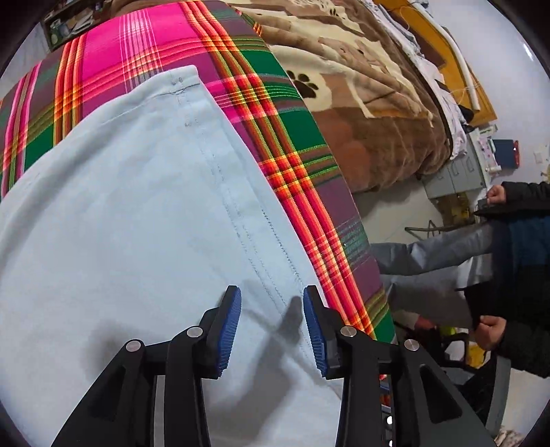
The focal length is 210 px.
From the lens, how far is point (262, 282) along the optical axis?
13.6cm

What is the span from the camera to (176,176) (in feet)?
0.389

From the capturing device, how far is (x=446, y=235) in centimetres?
51.5

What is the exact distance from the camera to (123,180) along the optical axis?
10.5 centimetres

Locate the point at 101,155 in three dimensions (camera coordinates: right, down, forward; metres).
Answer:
(-0.115, -0.054, 0.098)

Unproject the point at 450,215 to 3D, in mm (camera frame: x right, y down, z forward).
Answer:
(1518, -178, 1375)

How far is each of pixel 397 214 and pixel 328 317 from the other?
1.339 m

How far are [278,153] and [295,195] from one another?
34mm

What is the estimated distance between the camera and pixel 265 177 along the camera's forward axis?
0.141 metres

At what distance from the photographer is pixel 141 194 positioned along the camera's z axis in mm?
110

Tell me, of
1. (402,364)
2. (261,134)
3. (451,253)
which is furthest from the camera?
(451,253)

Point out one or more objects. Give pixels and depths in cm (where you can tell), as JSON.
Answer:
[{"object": "light blue garment", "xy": [138, 224], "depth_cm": 10.9}, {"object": "bright plaid blanket", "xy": [138, 45]}, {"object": "dark jacket", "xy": [523, 275]}]

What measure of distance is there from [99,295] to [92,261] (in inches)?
0.86

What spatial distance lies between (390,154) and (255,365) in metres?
0.701

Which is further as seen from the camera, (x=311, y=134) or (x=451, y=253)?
(x=451, y=253)

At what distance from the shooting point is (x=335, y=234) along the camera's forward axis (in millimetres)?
161

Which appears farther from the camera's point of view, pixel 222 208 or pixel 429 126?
pixel 429 126

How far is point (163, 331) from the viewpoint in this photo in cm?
11.0
